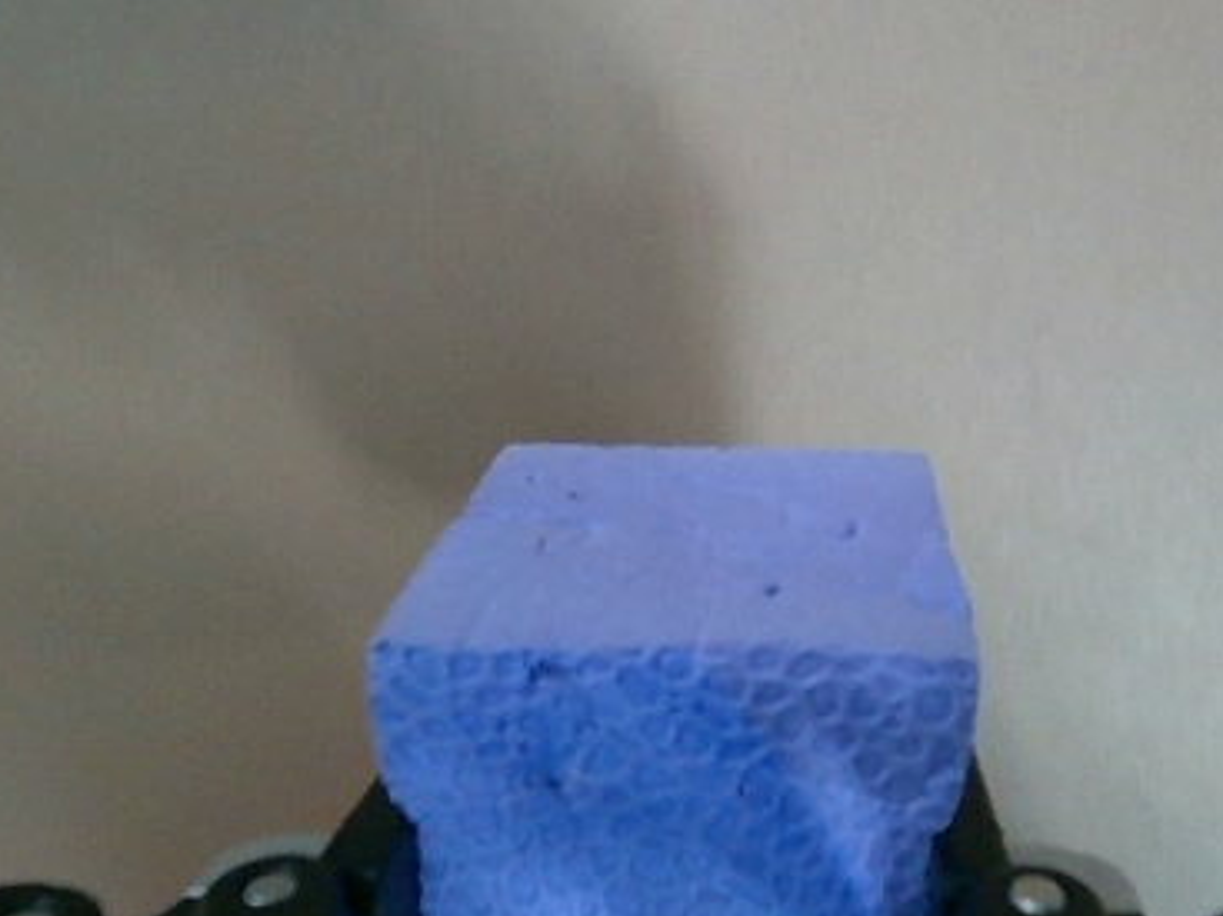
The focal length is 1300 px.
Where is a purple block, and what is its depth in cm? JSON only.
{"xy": [678, 674], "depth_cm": 12.1}
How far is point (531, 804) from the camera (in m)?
0.125
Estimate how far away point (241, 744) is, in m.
0.269
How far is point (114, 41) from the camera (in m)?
0.241
